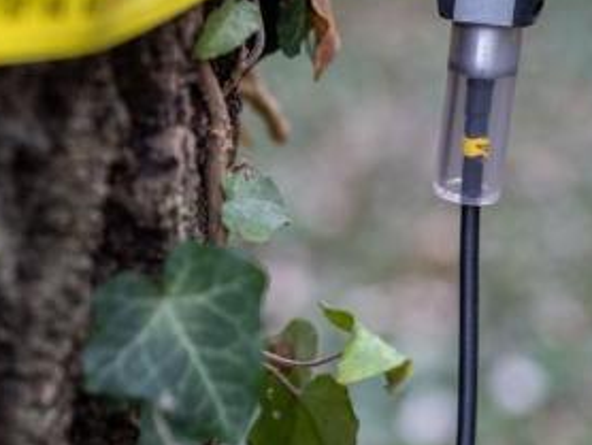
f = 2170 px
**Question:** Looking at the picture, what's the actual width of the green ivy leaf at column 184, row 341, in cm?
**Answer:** About 4.2 centimeters

